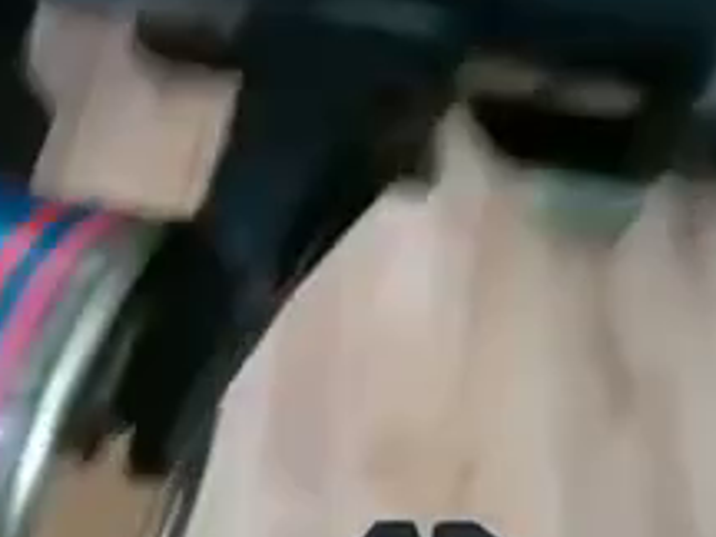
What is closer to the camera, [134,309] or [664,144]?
[134,309]

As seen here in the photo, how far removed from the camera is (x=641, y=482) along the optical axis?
486 mm

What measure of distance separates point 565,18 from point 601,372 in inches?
15.46

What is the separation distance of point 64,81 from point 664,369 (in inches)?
13.21

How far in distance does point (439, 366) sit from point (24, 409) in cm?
36.8

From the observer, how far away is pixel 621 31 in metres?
0.156

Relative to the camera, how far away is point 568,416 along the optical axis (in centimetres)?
50.1

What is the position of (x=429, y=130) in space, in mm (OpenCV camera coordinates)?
(12, -22, 180)

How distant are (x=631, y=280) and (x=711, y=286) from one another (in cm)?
5.3

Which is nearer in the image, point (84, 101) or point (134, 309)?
point (134, 309)

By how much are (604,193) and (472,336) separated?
0.134m

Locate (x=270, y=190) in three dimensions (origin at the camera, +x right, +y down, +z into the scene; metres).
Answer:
(-0.013, -0.011, 0.160)

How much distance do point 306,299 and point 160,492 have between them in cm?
32.7

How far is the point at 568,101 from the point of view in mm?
190

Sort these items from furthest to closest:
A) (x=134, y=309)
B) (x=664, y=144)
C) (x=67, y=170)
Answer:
(x=67, y=170)
(x=664, y=144)
(x=134, y=309)

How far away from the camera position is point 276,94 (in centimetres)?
15.9

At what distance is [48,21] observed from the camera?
57.5 cm

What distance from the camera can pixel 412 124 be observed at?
175 millimetres

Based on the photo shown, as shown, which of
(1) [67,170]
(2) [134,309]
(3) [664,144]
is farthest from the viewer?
(1) [67,170]

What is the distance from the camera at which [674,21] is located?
15.4 cm

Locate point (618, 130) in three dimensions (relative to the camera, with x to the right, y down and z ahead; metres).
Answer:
(0.046, -0.024, 0.193)

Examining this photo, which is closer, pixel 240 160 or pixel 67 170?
pixel 240 160

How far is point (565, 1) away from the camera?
155 mm
